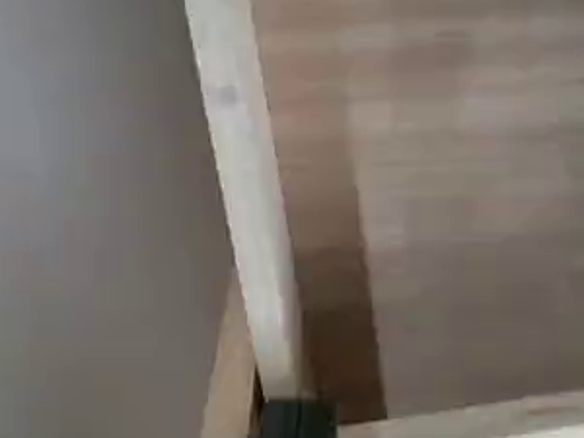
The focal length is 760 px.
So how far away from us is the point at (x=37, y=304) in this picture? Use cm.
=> 38.5
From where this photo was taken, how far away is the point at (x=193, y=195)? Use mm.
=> 360
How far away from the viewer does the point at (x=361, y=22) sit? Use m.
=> 0.212
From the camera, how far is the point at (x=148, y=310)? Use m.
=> 0.385
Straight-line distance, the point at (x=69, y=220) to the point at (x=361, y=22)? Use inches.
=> 8.1
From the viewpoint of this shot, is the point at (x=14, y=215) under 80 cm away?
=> yes
